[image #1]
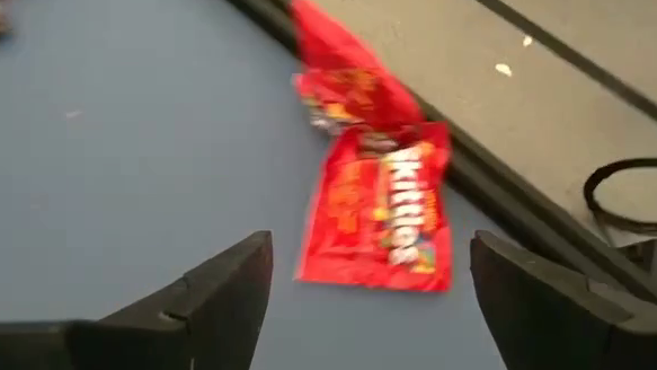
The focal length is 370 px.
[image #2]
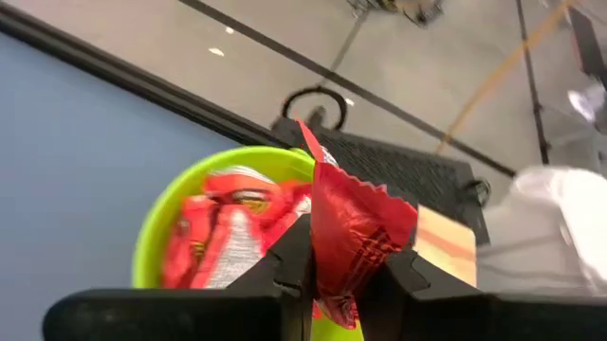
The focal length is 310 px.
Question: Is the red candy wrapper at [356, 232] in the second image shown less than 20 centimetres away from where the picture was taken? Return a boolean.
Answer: true

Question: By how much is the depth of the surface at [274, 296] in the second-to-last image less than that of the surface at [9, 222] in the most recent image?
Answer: 5.9 centimetres

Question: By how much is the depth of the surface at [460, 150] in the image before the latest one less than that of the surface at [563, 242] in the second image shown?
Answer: 79.7 centimetres

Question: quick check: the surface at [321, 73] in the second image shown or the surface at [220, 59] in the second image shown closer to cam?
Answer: the surface at [220, 59] in the second image shown

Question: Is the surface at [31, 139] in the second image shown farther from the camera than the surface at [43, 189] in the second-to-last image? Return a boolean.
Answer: true

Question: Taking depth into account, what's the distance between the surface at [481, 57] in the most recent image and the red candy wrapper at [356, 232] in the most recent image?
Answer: 291.8 centimetres

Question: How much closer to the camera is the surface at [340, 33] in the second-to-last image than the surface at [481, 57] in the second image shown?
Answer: 229.8 centimetres

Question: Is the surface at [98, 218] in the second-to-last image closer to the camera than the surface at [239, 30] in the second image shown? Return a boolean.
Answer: true

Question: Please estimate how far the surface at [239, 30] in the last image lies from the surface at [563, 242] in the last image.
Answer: 162.1 centimetres

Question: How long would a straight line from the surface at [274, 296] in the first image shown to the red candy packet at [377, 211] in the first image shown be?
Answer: 6.2 centimetres

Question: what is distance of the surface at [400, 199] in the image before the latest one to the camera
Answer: 16.7 centimetres

